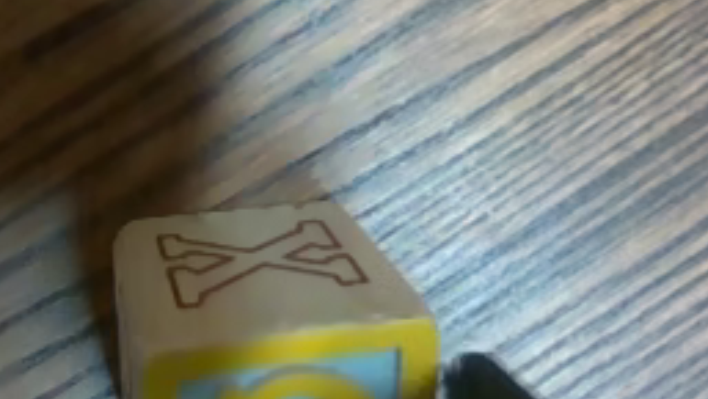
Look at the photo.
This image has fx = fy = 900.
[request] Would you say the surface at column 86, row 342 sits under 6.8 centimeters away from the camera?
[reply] no
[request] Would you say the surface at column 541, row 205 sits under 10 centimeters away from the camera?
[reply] no
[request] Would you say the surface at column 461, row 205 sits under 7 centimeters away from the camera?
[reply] no
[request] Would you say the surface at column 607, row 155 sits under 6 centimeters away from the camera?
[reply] no
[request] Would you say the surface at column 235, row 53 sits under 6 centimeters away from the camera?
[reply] no
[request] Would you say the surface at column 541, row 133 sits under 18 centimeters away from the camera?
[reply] yes
